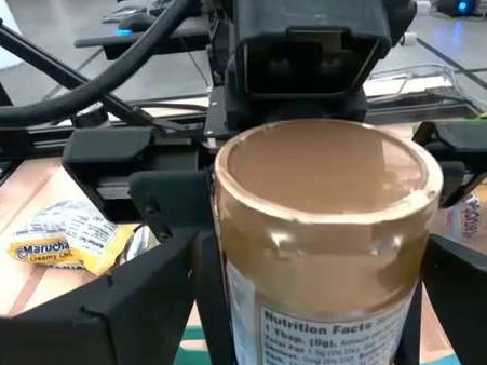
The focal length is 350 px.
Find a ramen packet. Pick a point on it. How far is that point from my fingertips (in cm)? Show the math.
Where the fingertips would meet: at (313, 246), depth ≈ 10.9 cm
Ramen packet: at (67, 239), depth ≈ 34.9 cm
Forward = object depth - fingertip depth = 34.9 - 10.9 = 24.0 cm
Right of the fingertips ≈ -22.2 cm
Down from the fingertips ≈ 3.4 cm
Total distance = sqrt(forward^2 + right^2 + down^2) = sqrt(24.0^2 + (-22.2)^2 + 3.4^2) = 32.9 cm
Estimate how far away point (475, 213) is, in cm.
30.6
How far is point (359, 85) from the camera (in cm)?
14.1
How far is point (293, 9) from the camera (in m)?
0.10
